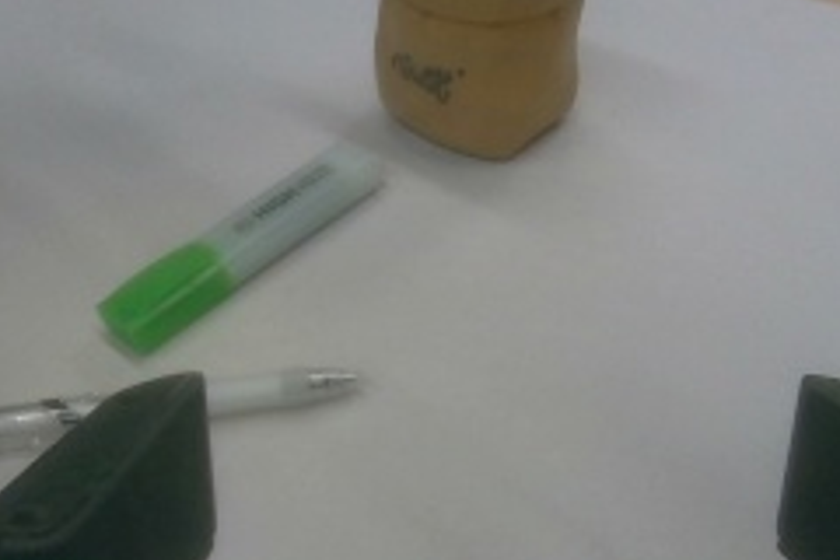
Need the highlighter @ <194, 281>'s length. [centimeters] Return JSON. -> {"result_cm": 11.9}
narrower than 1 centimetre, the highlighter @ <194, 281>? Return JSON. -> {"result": false}
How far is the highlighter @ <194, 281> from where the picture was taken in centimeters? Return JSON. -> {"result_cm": 25.6}
